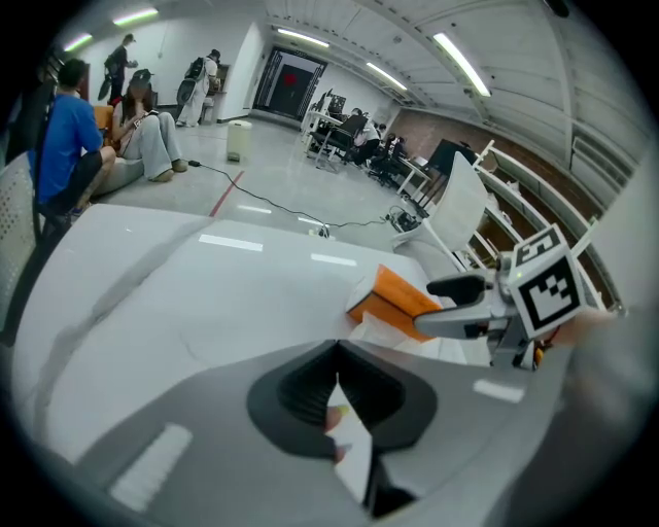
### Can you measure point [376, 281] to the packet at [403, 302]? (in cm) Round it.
Just about 5 centimetres.

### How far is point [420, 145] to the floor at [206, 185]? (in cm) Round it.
roughly 501 centimetres

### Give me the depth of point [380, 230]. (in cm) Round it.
That's 160 centimetres.

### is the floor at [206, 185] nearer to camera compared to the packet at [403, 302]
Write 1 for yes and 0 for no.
0

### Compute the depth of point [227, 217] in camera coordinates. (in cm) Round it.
It's roughly 82 centimetres from the lens.

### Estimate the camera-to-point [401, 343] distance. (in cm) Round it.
I'd say 23 centimetres.

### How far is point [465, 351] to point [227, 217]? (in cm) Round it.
Just about 130 centimetres.

